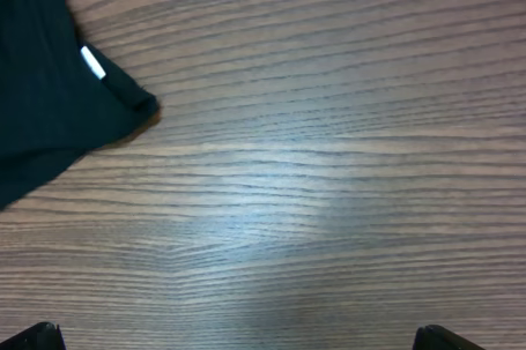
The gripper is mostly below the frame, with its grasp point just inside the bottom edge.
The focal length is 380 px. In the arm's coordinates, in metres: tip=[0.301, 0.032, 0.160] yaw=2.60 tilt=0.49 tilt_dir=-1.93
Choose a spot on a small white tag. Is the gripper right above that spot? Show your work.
Small white tag: at (93, 62)
Where the gripper would land: (260, 269)
Gap right in the picture ≈ -0.127 m
Gap up in the picture ≈ 0.151 m
Picture right, in the arm's axes = (cos(yaw), sin(yaw)) = (cos(2.60), sin(2.60)) = (-0.857, 0.516)
Picture up, in the arm's axes = (-sin(yaw), cos(yaw)) = (-0.516, -0.857)
Move = gap right × picture right + gap up × picture up = -0.127 × (-0.857, 0.516) + 0.151 × (-0.516, -0.857) = (0.031, -0.195) m
Target = tip + move = (0.301, 0.032) + (0.031, -0.195) = (0.332, -0.163) m
Distance to move = √(0.031² + (-0.195)²) = 0.197 m
Lined up (within 0.02 m)? 0.197 ≥ 0.02, so no
